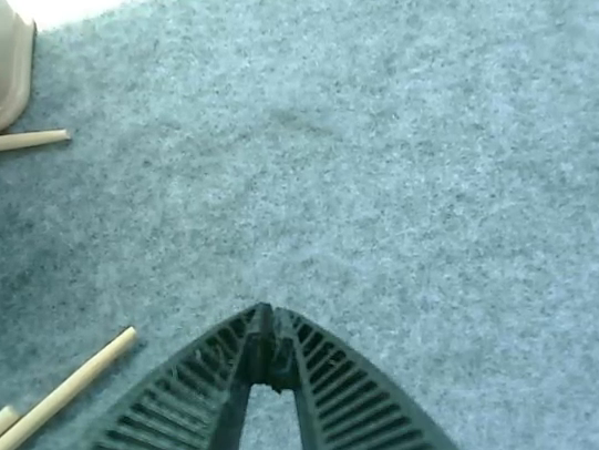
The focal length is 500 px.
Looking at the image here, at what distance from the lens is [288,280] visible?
171mm

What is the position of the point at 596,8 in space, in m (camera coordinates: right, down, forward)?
(0.127, -0.092, 0.211)

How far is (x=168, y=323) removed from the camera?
0.550 feet

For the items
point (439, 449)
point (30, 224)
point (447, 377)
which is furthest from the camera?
point (30, 224)

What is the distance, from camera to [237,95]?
20.4cm

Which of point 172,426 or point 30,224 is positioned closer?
point 172,426

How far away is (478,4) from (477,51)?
0.086 ft

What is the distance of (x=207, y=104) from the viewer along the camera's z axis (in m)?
0.203

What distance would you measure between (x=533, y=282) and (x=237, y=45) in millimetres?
150

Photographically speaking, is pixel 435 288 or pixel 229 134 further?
pixel 229 134

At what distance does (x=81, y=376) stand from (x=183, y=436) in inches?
3.58

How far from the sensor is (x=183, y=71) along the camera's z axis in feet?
0.690

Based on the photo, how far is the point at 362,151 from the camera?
0.190 m

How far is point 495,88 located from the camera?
198 mm

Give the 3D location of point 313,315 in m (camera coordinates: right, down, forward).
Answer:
(0.005, 0.030, 0.166)

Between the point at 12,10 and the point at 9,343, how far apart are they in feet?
0.462

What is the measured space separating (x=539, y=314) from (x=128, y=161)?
157 millimetres

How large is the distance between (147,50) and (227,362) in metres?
0.160

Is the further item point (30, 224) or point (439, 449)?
point (30, 224)

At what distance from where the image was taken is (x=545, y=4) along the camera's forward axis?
214 millimetres

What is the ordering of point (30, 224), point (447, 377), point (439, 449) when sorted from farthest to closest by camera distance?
1. point (30, 224)
2. point (447, 377)
3. point (439, 449)

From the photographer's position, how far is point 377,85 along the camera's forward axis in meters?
0.202

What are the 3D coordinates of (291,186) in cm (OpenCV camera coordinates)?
(-0.3, -1.4, 18.6)
